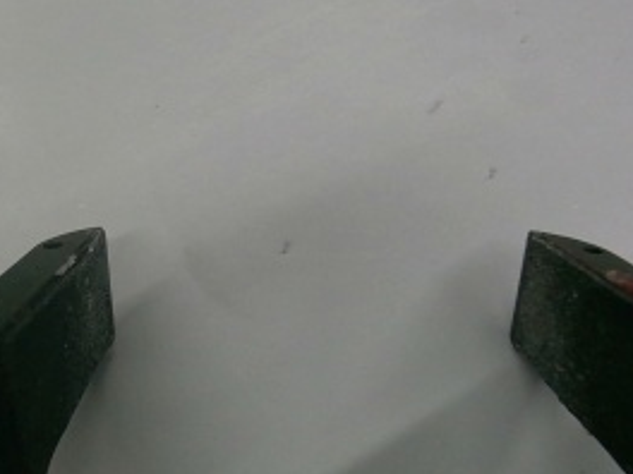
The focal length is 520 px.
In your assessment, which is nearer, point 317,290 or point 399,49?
point 317,290

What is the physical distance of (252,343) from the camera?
0.100 meters

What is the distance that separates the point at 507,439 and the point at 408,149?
2.56 inches

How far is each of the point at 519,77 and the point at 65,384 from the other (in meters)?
0.128

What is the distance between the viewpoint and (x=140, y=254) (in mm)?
107

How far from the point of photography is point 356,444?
9.4cm

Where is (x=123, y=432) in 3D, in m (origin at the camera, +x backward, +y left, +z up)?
(-0.090, 0.035, -0.035)

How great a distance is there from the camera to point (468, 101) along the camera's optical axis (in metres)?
0.134

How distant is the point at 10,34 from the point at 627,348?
155 millimetres

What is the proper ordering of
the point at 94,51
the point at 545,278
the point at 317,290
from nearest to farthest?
the point at 545,278 → the point at 317,290 → the point at 94,51

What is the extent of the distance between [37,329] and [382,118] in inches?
3.68

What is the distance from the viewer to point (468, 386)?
0.330 feet

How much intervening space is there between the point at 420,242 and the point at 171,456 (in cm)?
6.5

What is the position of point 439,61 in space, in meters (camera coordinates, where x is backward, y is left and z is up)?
(-0.141, -0.032, 0.047)

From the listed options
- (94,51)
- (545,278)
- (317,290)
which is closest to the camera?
(545,278)

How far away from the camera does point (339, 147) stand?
12.4 cm

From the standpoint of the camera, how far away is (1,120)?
12.0 centimetres

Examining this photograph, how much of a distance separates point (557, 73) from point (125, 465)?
0.138 m

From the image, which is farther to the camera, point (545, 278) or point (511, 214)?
point (511, 214)

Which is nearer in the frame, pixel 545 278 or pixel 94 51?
pixel 545 278

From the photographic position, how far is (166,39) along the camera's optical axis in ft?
0.448

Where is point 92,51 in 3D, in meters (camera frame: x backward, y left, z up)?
(-0.132, 0.060, 0.050)

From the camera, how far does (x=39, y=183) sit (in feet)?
0.370
